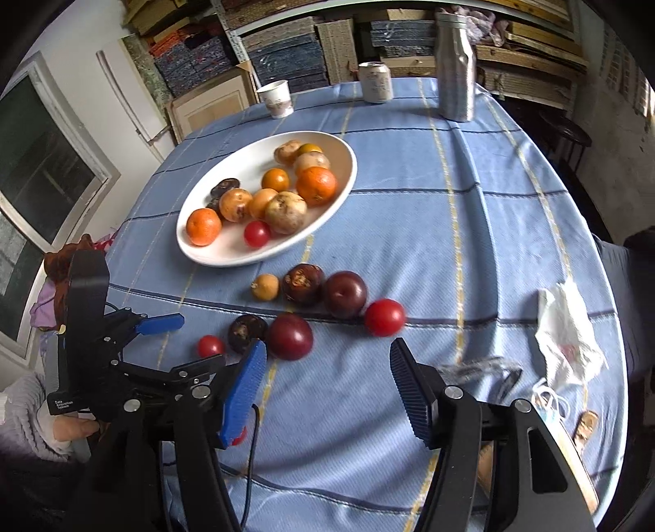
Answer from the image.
nearer item, the larger red tomato at (384, 316) vs the point at (421, 157) - the larger red tomato at (384, 316)
the point at (479, 249) depth estimate - 21.6 cm
lens-to-point at (413, 349) distance - 19.3 cm
the point at (141, 382) camera distance - 13.6 cm
